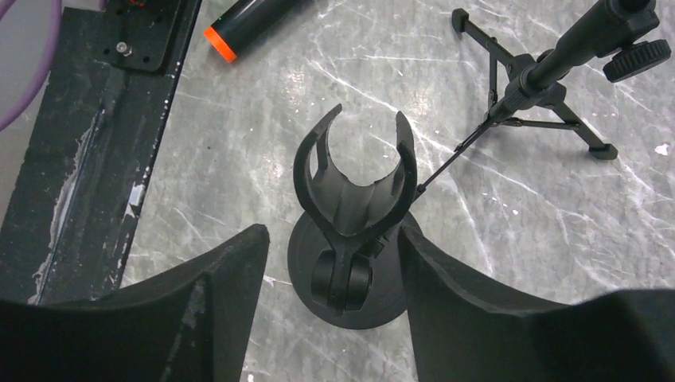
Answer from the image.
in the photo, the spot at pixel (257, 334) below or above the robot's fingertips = below
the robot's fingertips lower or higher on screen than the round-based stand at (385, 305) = higher
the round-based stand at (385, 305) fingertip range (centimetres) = 15
